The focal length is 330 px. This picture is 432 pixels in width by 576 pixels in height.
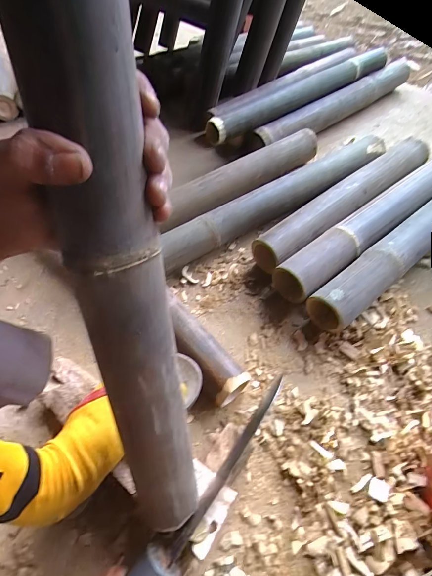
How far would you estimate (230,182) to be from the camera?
2.135ft

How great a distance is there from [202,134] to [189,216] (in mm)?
330

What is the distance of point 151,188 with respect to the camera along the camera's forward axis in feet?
0.60

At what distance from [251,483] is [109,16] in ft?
1.53

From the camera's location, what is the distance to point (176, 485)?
0.963ft

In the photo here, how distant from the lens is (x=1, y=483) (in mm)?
265

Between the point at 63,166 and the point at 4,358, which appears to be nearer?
the point at 63,166

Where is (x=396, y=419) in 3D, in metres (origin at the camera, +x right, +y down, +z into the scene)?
(0.244, 0.179, 0.445)

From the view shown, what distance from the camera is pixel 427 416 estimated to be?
1.451 ft

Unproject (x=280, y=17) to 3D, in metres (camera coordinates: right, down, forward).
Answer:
(0.138, -0.577, 0.700)

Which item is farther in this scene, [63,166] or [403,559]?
[403,559]

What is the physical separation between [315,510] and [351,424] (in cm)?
11.6

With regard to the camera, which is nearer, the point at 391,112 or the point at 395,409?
the point at 395,409

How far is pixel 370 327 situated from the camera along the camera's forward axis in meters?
0.51

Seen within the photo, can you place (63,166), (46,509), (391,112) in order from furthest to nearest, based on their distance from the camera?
(391,112), (46,509), (63,166)

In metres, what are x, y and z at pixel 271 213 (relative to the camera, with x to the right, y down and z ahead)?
(0.107, -0.143, 0.630)

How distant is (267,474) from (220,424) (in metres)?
0.09

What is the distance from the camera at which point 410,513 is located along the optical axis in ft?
1.25

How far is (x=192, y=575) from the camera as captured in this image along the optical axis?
1.200 feet

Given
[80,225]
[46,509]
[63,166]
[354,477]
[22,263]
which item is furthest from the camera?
[22,263]

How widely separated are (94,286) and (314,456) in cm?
37.5

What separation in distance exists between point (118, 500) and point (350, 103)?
92.0 cm

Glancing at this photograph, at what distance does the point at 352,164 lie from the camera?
0.65 meters
